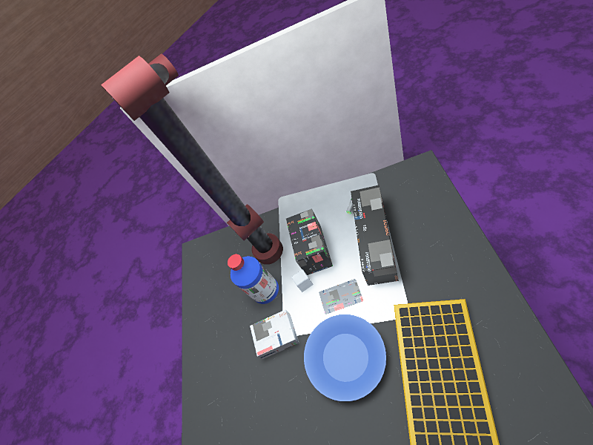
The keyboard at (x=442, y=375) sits 59.9 cm from the camera.
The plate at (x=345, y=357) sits 67.8 cm from the camera.
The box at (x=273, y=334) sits 72.3 cm from the camera.
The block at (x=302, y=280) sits 75.5 cm from the camera.
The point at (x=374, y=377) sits 63.3 cm from the camera.
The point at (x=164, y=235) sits 215.8 cm from the camera.
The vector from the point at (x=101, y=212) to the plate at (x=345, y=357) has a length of 234.8 cm.
